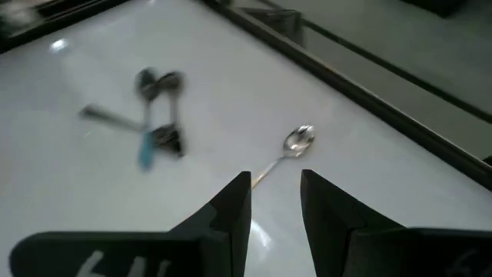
Question: The lone spoon at x=296, y=141 closer than 0.1 meters to the fingertips? (Y/N)
Answer: N

